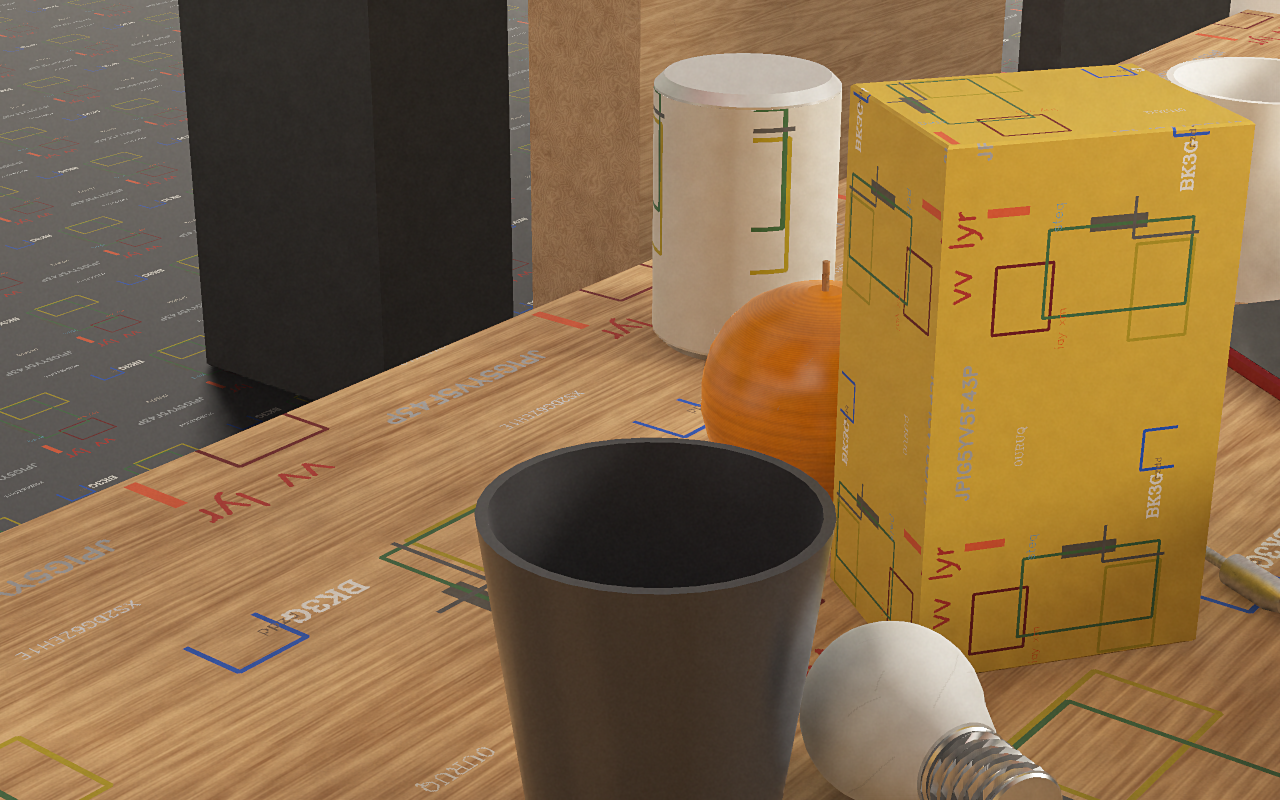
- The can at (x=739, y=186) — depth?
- 32.8in
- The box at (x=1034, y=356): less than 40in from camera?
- yes
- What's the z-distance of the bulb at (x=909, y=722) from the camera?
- 21.4in
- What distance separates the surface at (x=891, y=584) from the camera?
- 25.3in
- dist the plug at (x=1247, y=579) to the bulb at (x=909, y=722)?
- 7.2in
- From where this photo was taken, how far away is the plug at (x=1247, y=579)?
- 26.6in
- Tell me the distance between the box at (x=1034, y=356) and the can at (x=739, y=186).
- 9.9in
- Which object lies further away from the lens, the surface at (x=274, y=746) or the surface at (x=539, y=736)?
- the surface at (x=274, y=746)
